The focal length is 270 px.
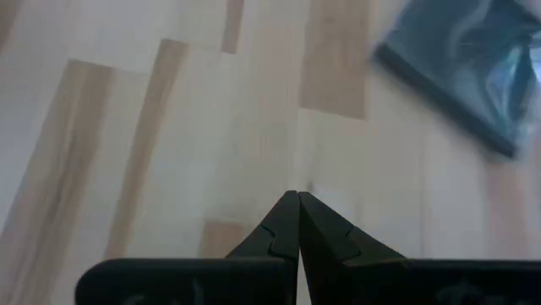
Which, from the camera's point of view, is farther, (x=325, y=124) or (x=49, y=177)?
(x=325, y=124)

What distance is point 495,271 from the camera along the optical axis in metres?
0.035

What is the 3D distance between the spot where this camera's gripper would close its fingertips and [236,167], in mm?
54

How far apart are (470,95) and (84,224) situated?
252mm

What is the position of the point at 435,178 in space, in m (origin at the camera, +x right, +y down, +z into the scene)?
(0.107, 0.015, 0.179)

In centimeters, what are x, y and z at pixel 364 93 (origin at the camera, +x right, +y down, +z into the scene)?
(6.2, -4.1, 18.4)

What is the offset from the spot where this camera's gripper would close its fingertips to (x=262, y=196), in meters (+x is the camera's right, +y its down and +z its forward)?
(-0.016, 0.005, 0.042)

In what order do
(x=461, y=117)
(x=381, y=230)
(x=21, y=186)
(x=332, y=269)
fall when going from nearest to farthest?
1. (x=332, y=269)
2. (x=21, y=186)
3. (x=381, y=230)
4. (x=461, y=117)

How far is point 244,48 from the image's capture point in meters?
0.173

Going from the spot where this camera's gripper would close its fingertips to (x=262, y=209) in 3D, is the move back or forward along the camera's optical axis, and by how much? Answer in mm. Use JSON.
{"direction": "forward", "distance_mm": 41}

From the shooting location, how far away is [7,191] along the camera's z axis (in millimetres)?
127

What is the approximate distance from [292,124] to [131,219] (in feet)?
0.332

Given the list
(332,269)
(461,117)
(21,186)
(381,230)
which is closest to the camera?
(332,269)

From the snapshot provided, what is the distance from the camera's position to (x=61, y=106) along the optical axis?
0.463 ft

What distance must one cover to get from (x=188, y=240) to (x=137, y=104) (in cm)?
7.8

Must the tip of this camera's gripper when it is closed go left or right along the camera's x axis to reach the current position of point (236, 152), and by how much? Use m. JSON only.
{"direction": "left", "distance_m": 0.031}

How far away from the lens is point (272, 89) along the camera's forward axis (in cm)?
17.0

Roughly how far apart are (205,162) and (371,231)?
0.103 meters

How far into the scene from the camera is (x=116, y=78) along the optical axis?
151mm

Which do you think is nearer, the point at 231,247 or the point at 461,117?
the point at 231,247

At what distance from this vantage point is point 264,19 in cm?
18.2

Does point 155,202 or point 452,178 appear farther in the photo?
point 452,178

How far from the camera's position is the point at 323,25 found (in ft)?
0.627

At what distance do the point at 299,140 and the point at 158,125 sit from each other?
3.15 inches

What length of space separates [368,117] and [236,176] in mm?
95

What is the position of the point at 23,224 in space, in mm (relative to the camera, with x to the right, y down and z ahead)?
(-114, 32, 125)

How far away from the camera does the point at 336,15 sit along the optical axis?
7.71 inches
